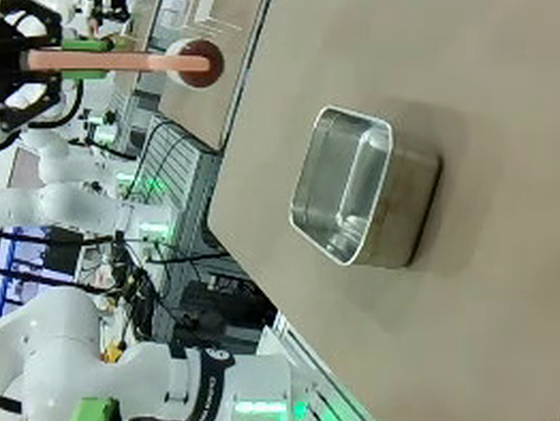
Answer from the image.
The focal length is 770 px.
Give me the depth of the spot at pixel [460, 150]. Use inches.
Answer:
Its depth is about 24.4 in.
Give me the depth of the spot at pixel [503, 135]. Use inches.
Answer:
Its depth is about 22.4 in.
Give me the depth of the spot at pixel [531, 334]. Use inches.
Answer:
Its depth is about 19.3 in.
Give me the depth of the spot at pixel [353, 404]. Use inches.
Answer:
Its depth is about 38.9 in.
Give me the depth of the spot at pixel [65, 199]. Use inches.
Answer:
Its depth is about 84.1 in.
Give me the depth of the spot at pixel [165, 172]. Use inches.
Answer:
Its depth is about 102.1 in.
